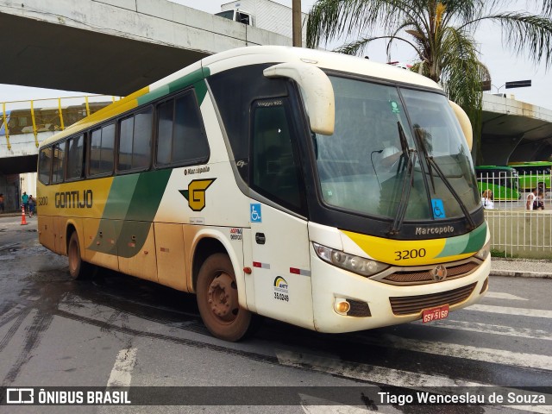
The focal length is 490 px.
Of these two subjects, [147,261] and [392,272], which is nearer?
[392,272]

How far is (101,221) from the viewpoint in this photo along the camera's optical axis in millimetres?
8602

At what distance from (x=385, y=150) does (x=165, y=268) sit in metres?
3.46

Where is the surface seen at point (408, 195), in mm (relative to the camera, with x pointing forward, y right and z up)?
(4438, 1207, 106)

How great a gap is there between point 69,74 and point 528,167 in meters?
27.0

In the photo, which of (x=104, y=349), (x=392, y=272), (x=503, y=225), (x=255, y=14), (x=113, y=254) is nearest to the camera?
(x=392, y=272)

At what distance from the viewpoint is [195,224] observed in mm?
5809

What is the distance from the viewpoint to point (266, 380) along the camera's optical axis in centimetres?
434

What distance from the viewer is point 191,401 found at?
3975 millimetres

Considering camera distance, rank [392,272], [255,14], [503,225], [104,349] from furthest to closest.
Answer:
[255,14] > [503,225] > [104,349] > [392,272]

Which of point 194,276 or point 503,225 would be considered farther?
point 503,225

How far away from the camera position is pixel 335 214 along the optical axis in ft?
13.8

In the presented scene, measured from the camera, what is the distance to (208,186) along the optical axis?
220 inches

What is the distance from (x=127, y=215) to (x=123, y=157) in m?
0.95

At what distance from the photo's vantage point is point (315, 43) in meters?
13.2

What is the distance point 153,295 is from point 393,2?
9515mm

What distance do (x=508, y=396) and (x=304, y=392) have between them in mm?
1655

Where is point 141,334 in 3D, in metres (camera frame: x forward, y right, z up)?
(5.95, -1.64, -1.55)

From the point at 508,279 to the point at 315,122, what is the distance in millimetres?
7056

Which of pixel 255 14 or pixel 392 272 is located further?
pixel 255 14

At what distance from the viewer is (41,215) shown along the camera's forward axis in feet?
41.2

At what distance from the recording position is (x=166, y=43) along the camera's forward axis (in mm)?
13266

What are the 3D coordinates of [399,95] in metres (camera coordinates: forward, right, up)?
(4.94, 1.26, 1.13)
